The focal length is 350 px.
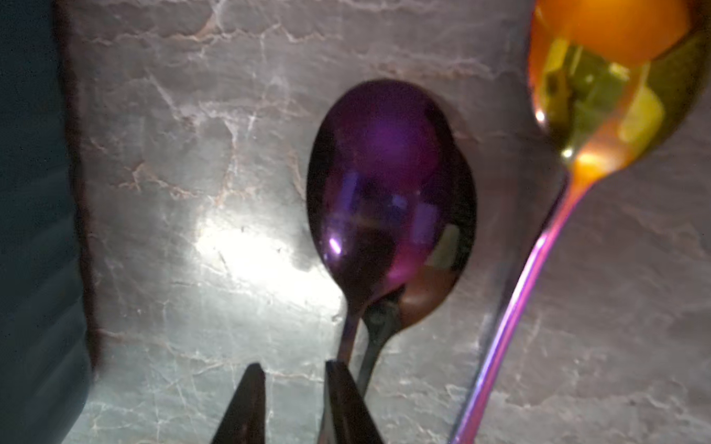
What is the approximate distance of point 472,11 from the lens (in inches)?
3.67

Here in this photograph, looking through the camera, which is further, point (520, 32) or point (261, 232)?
point (261, 232)

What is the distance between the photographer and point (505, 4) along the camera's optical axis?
0.093 meters

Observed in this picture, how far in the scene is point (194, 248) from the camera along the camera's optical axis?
0.392ft

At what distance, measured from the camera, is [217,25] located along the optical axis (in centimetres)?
9.2

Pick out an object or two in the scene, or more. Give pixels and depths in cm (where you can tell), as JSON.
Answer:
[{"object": "gold spoon", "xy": [617, 29], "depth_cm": 8.5}, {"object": "purple spoon", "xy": [385, 181]}, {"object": "darker spoon", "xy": [438, 289], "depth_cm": 11.0}]

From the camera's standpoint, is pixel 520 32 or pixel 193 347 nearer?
pixel 520 32

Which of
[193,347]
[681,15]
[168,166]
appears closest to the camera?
[681,15]

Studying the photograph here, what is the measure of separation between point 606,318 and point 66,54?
18.6 cm

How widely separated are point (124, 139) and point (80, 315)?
6.4cm

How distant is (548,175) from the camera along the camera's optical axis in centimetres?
11.0

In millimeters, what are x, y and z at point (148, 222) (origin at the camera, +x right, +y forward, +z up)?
(-74, 115, 0)

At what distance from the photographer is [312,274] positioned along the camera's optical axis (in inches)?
4.83

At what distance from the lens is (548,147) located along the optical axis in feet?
0.350

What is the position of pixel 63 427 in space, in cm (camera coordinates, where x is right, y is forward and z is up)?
(-10.4, 11.7, -6.9)

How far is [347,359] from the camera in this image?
0.131 m

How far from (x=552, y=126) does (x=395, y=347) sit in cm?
8.1

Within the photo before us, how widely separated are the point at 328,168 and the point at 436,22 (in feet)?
0.150
